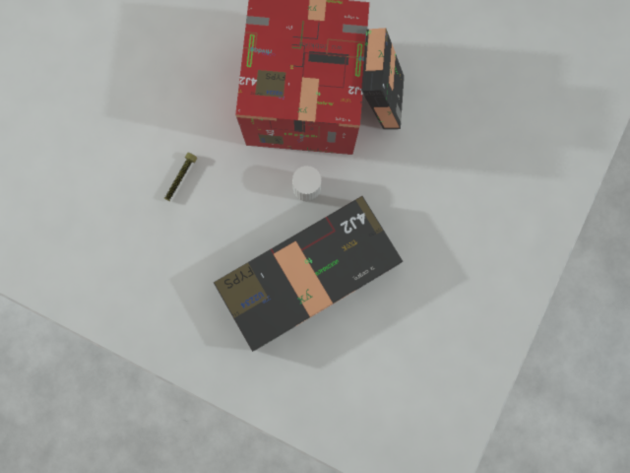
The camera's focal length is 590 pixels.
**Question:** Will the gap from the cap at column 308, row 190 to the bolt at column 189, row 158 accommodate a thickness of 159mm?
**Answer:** No.

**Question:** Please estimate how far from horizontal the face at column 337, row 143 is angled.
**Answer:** 90 degrees.

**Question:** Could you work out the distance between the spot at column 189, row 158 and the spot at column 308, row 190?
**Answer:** 103mm.

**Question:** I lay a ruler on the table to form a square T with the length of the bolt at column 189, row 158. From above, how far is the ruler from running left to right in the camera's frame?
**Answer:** 24 degrees.

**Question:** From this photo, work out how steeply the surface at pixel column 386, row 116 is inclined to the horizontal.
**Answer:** 90 degrees.

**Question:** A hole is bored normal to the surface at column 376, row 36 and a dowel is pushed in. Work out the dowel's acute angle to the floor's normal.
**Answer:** 18 degrees.

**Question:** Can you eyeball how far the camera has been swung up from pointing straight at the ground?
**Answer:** 9 degrees.

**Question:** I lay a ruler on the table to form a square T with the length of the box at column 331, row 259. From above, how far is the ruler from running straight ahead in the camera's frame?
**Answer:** 31 degrees.

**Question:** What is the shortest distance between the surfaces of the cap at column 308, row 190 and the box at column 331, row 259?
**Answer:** 21mm.

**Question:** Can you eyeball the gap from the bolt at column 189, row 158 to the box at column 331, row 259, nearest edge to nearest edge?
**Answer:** 78mm.

